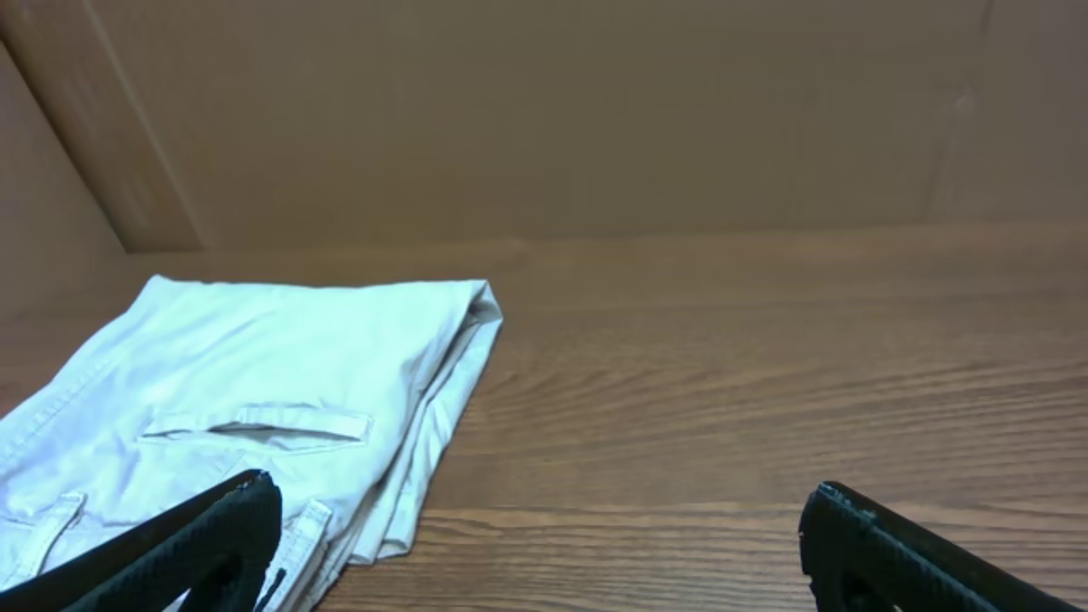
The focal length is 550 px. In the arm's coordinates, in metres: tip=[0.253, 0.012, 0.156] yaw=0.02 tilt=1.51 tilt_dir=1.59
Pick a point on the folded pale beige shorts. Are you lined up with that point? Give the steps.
Folded pale beige shorts: pixel (255, 400)
Where the gripper would land, going straight down: below the image
Offset right in the image ≈ -0.177 m
Offset up in the image ≈ 0.189 m
Image right, in the arm's axes = (cos(yaw), sin(yaw)) = (cos(0.02), sin(0.02)) = (1.000, 0.020)
Image up, in the arm's axes = (-sin(yaw), cos(yaw)) = (-0.020, 1.000)
Move = offset right * image right + offset up * image up = -0.177 * (1.000, 0.020) + 0.189 * (-0.020, 1.000) = (-0.181, 0.185) m
Goal = tip + move = (0.253, 0.012) + (-0.181, 0.185) = (0.072, 0.197) m
Length of the move = sqrt((-0.181)^2 + 0.185^2) = 0.259 m
Lined up (within 0.02 m)? 0.259 >= 0.02, so no
